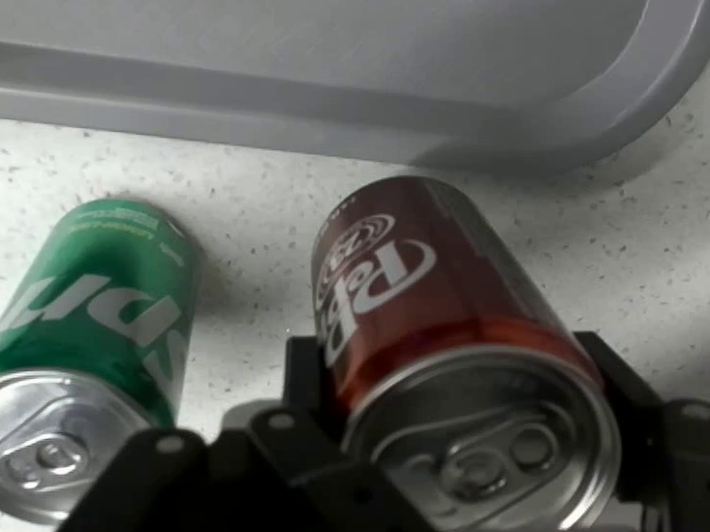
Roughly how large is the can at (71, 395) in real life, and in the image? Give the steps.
Actual span ≈ 10.7 cm
Endpoints: (3, 510), (174, 224)
Span in the image = sqrt((174 - 3)^2 + (510 - 224)^2) = 333 px
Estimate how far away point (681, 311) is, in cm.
30.0
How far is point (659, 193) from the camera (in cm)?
27.3
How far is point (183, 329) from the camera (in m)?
0.219
